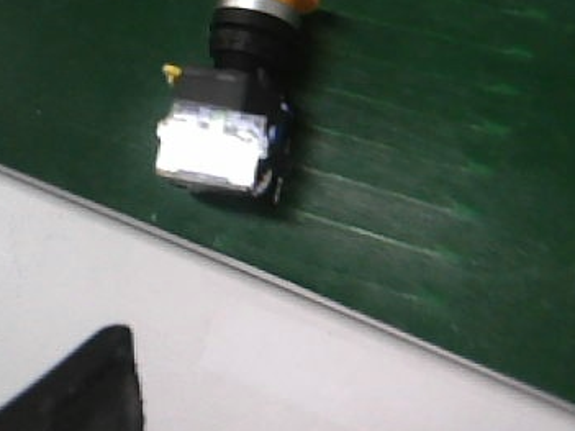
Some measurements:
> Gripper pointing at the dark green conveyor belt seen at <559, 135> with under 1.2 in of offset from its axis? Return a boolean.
false
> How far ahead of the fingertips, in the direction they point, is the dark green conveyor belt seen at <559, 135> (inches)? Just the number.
6.2
